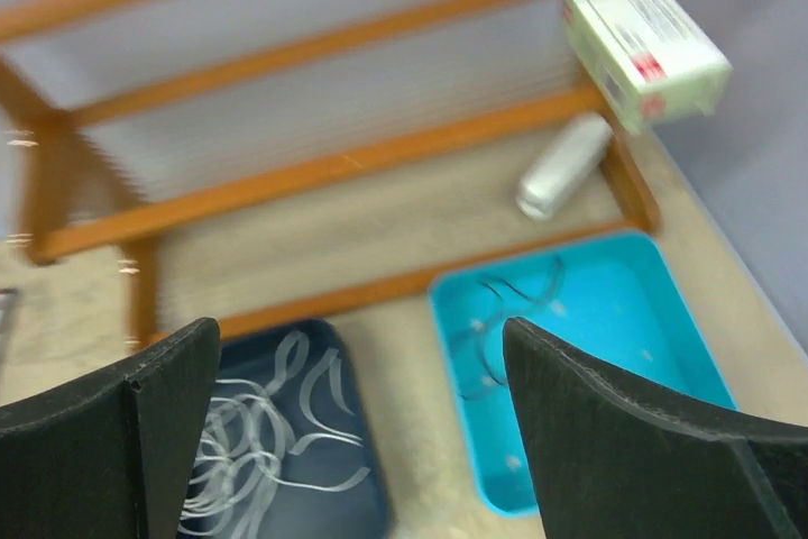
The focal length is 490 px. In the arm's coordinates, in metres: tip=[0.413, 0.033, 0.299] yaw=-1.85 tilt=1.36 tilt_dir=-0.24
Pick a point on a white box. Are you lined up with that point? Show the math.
White box: at (645, 57)
Going straight down, the gripper lands at: (434, 445)
Error right in the image ≈ 0.154 m
Error up in the image ≈ 0.190 m
Image right, in the arm's axes = (cos(yaw), sin(yaw)) = (cos(-1.85), sin(-1.85)) = (-0.276, -0.961)
Image up, in the arm's axes = (-sin(yaw), cos(yaw)) = (0.961, -0.276)
Move = error right × image right + error up × image up = 0.154 × (-0.276, -0.961) + 0.190 × (0.961, -0.276) = (0.140, -0.200) m
Goal = tip + move = (0.413, 0.033) + (0.140, -0.200) = (0.553, -0.167) m
Length of the move = √(0.140² + (-0.200)²) = 0.244 m
Lined up (within 0.02 m)? 0.244 ≥ 0.02, so no
